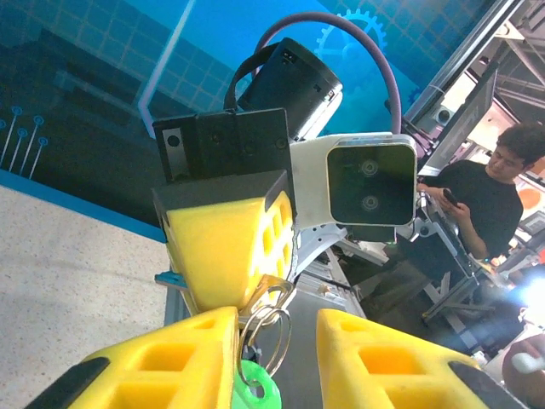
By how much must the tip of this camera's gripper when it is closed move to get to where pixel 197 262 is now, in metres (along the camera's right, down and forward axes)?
(-0.025, -0.016, 0.011)

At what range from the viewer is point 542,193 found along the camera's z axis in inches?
124.25

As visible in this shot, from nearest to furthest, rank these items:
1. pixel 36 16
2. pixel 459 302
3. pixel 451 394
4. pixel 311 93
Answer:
pixel 451 394 → pixel 311 93 → pixel 36 16 → pixel 459 302

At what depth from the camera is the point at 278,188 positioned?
0.134 m

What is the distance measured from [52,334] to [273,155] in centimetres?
48.6

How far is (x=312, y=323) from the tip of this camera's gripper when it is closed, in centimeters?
78.8

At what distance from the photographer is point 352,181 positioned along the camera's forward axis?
0.164 meters

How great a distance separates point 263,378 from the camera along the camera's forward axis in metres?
0.094

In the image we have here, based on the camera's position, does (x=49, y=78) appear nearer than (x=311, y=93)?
No

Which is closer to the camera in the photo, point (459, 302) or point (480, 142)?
point (459, 302)

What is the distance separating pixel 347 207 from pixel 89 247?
60.5 centimetres

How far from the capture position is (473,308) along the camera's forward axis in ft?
9.491

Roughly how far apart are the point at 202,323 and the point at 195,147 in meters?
0.104

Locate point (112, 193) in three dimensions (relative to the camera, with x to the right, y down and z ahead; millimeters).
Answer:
(-360, -23, 744)

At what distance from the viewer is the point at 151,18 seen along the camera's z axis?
580mm

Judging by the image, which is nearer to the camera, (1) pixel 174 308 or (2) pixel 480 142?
(1) pixel 174 308

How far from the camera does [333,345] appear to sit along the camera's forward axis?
71mm

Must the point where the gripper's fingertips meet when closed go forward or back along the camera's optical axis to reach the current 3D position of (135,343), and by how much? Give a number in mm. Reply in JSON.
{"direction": "back", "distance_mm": 24}

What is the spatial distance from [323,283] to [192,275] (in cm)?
96.2

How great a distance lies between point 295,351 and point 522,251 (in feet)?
9.897

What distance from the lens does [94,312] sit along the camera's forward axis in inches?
20.87

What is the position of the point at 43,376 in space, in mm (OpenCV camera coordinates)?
(-295, 222, 423)

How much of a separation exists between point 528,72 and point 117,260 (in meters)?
5.074

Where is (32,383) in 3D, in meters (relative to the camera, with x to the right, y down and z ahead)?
(-0.299, 0.224, 0.410)

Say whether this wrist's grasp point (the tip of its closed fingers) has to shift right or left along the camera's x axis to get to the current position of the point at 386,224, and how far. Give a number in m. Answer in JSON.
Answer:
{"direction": "right", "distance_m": 0.056}

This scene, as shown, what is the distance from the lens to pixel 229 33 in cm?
61.5

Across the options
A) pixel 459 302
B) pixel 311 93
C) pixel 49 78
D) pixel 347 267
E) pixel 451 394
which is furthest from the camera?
pixel 459 302
